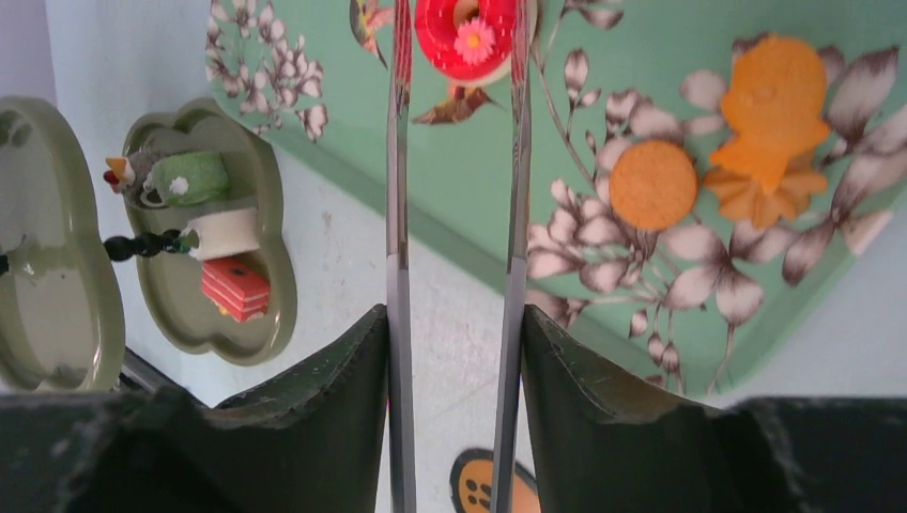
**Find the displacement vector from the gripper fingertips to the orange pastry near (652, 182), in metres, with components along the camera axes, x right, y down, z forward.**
[0.097, -0.055, 0.077]

